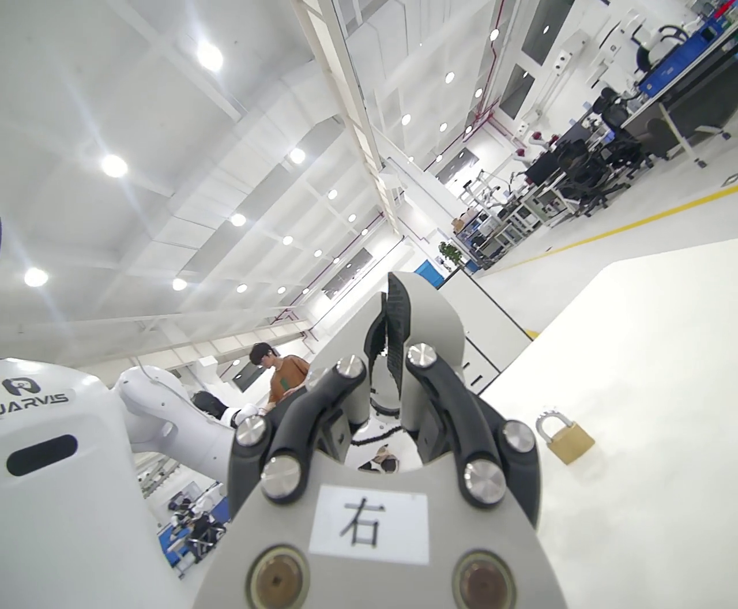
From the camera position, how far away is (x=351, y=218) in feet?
19.21

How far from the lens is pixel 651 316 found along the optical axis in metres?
0.38

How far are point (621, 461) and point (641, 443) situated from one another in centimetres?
2.7

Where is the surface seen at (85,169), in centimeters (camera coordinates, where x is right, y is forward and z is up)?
(-259.7, 218.0, 105.4)

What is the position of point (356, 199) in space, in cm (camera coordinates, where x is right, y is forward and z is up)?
(-45.3, 566.5, 185.3)

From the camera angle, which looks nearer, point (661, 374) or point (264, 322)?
point (661, 374)

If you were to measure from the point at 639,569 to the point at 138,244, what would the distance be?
4055 millimetres

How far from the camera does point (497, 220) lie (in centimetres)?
537.1

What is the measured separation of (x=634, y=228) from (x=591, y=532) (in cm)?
294.7

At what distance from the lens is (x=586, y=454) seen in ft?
1.00

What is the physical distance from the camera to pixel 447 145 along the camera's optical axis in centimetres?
589.2

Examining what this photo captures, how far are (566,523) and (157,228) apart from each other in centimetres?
384.0

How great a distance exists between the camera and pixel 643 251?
1.94 metres

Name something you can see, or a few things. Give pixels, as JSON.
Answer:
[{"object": "silver shackle", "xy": [565, 418]}]

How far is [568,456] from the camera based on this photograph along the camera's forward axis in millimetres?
311

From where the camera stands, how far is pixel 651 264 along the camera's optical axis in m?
0.48

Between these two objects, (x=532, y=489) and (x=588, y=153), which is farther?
(x=588, y=153)
